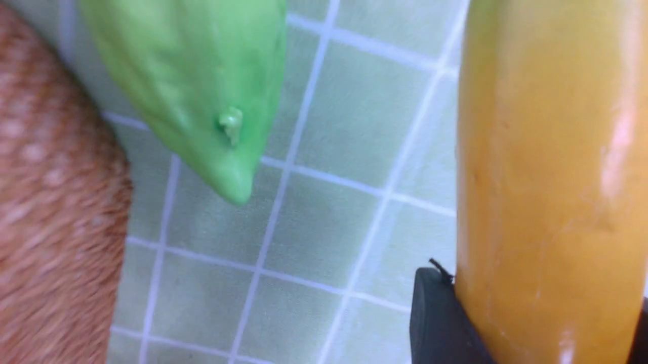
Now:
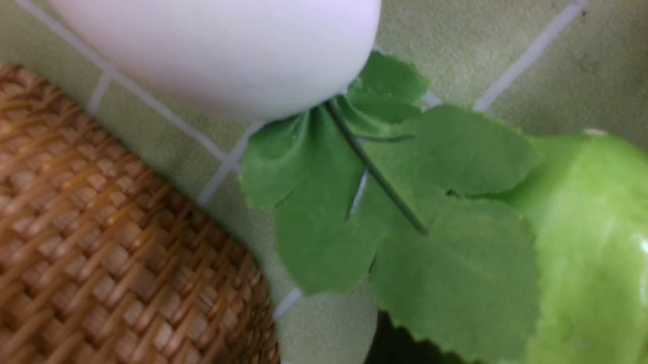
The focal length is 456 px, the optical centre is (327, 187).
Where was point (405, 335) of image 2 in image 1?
on the gripper
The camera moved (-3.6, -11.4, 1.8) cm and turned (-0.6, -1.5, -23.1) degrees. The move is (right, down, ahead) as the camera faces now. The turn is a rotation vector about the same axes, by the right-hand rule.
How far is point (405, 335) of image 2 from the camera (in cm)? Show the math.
Same point in image 1: it moves with the camera, so can't triangulate
Estimated depth: about 8.6 cm
